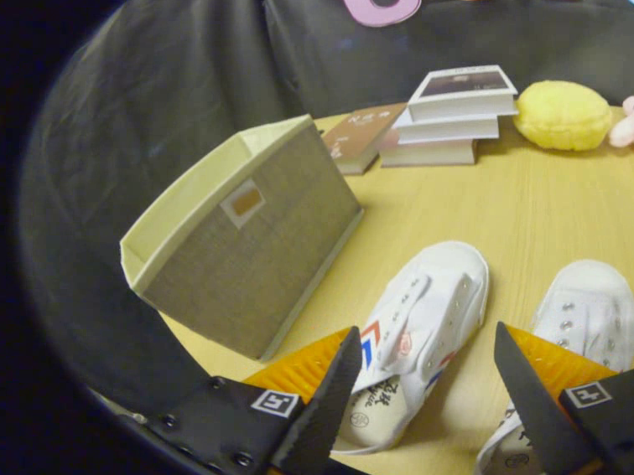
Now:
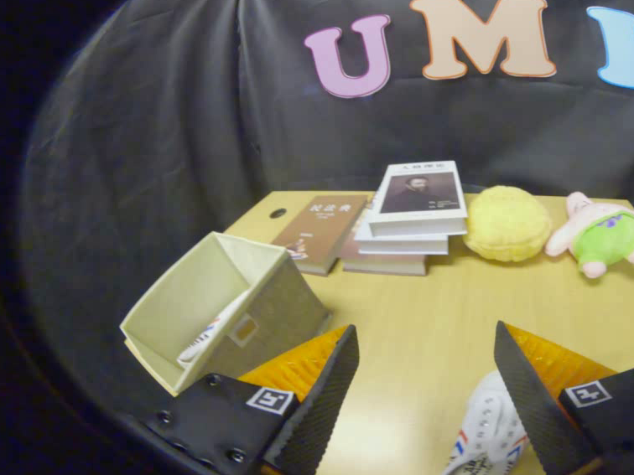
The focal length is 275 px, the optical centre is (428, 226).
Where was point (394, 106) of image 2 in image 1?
[430, 29]
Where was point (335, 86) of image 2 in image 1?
[368, 17]
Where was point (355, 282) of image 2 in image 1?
[393, 177]
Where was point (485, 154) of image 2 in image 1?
[532, 67]
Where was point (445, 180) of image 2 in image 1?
[490, 76]
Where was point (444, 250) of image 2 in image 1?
[494, 134]
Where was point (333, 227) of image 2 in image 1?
[371, 129]
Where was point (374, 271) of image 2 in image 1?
[415, 164]
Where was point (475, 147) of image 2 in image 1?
[521, 61]
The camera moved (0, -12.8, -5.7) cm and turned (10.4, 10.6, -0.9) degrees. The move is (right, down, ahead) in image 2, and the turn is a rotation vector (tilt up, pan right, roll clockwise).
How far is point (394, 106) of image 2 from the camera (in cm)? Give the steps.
In image 1: (430, 29)
Lens distortion: too large to triangulate
Depth by eye ≈ 73.1 cm
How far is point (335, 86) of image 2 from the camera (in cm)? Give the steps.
In image 1: (368, 17)
Lens distortion: too large to triangulate
Depth by eye ≈ 72.2 cm
